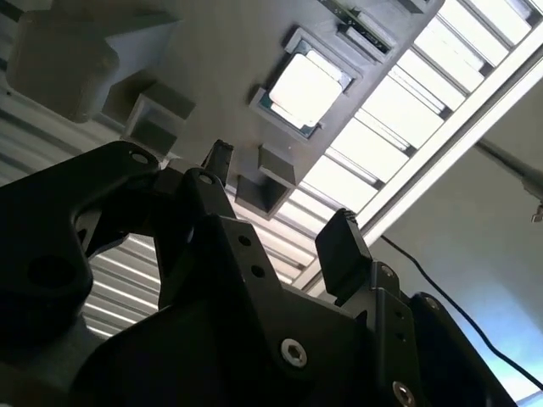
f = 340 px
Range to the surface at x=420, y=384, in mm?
72mm, roughly.
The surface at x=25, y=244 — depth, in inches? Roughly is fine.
I'd estimate 2in.
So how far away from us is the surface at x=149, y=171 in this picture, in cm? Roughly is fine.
It's roughly 10cm from the lens.
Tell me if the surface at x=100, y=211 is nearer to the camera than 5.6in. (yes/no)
Yes.
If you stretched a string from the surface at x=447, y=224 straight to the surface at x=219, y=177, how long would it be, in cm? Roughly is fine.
Just about 144cm.
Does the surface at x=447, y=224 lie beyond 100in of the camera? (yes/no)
No.
